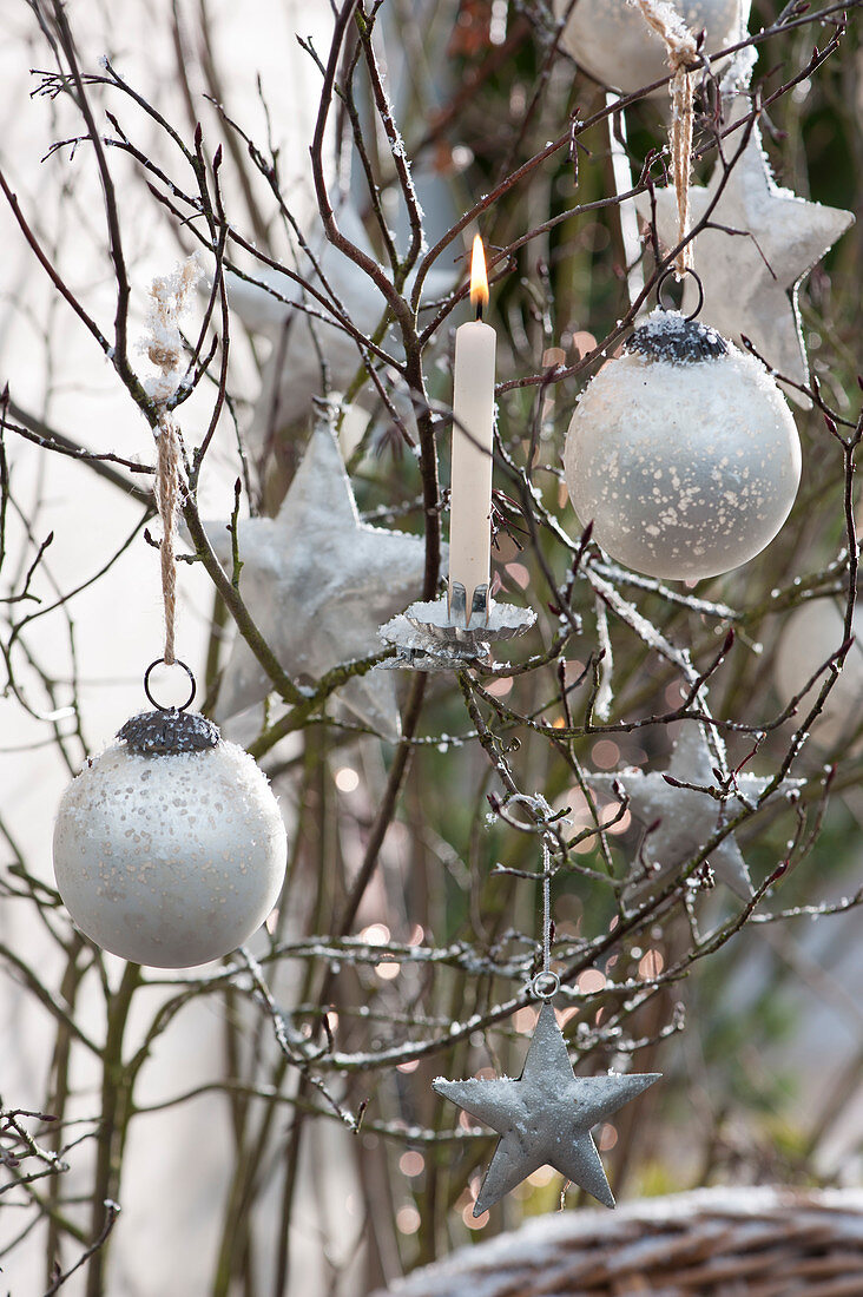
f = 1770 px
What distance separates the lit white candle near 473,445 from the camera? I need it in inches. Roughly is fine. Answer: 19 in
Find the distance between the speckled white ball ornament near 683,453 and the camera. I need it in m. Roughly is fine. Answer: 0.54 m
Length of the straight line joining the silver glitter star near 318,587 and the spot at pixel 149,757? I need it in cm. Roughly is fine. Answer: 13 cm
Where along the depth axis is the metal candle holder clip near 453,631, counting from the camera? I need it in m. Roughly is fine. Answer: 0.50 m
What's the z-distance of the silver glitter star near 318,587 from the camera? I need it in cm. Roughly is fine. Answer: 66 cm
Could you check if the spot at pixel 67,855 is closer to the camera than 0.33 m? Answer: No
